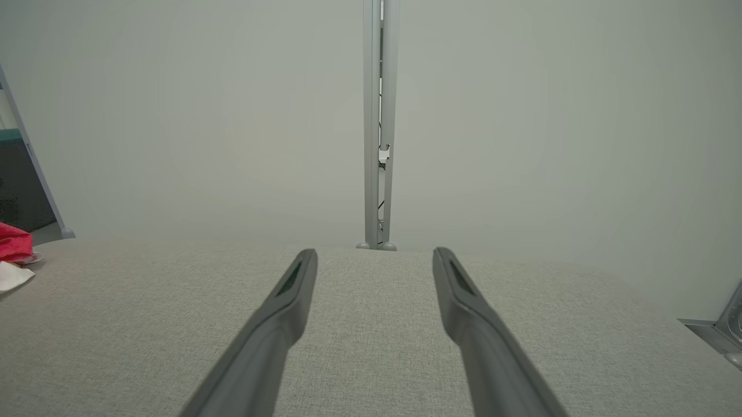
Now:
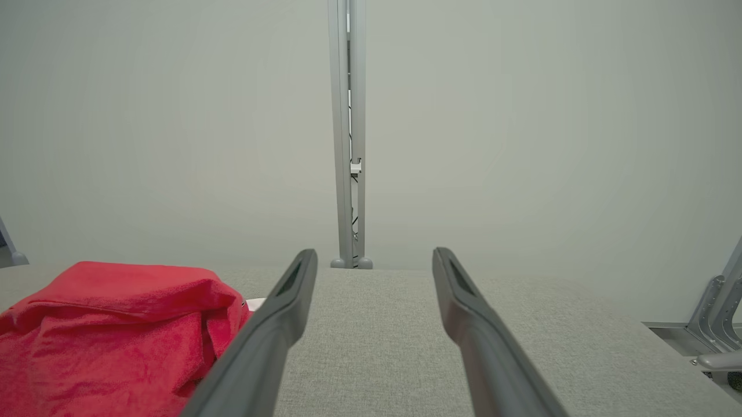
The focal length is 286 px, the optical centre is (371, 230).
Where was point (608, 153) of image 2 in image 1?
[641, 144]
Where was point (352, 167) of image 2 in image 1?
[381, 154]
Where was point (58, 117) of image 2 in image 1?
[105, 103]
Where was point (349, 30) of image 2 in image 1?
[382, 18]
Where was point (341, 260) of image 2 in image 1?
[366, 245]
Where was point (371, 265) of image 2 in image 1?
[395, 249]
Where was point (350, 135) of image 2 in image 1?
[379, 124]
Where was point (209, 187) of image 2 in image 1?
[244, 172]
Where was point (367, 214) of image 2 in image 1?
[393, 200]
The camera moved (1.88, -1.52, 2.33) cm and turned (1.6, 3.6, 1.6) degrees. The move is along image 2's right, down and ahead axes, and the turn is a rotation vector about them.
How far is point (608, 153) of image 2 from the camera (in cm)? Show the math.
In image 1: (641, 144)
Lens distortion: too large to triangulate
Depth by eye ≈ 62.3 cm
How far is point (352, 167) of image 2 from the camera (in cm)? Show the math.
In image 1: (381, 154)
Lens distortion: small
Without the rotation = (381, 154) rotated by (-1.6, -3.6, -1.6) degrees = (361, 162)
Shift in x = 361 − 352 = 9 px, too small to triangulate
Depth by eye ≈ 67.6 cm
